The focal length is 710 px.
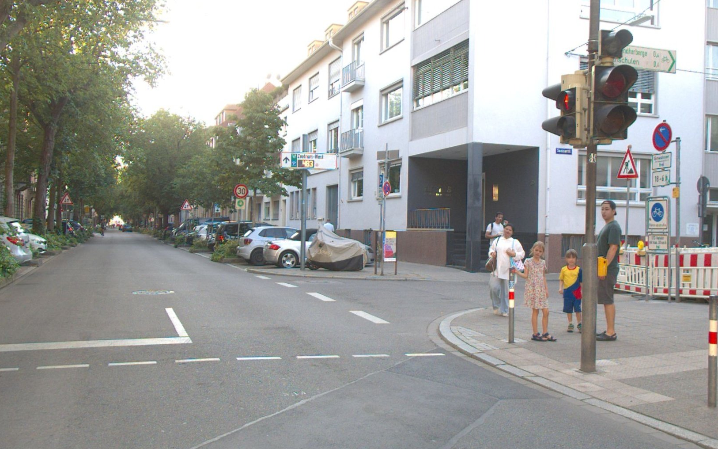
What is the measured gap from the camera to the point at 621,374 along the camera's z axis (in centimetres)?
751

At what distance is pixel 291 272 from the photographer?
21.8 meters

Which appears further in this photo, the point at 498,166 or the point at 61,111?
the point at 61,111

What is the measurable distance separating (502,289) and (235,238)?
2151cm

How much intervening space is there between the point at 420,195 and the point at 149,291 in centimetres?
1498

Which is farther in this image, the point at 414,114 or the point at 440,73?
the point at 414,114

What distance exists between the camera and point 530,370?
25.5 feet

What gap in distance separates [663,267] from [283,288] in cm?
850

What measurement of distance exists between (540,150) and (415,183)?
19.4 feet

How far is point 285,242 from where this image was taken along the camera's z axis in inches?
972

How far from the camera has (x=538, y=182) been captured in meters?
24.1

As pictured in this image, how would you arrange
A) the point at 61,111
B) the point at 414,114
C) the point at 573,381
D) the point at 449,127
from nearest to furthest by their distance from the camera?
the point at 573,381 → the point at 449,127 → the point at 414,114 → the point at 61,111

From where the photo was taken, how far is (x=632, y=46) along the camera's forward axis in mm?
7945

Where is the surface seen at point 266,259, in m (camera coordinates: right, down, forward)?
(-3.31, 1.17, 25.42)

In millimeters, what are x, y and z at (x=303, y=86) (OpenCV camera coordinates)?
(-3469, -8192, 44639)

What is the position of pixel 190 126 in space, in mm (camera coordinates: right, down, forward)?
(-14669, -8147, 62376)

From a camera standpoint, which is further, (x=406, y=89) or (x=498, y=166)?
(x=406, y=89)

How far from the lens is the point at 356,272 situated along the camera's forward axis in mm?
21833

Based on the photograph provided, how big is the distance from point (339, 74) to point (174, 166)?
29.2 metres

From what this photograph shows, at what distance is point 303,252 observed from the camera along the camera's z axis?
24845mm

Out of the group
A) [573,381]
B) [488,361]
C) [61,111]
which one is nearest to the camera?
[573,381]

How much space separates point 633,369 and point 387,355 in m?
2.75

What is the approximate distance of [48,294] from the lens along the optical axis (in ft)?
47.8
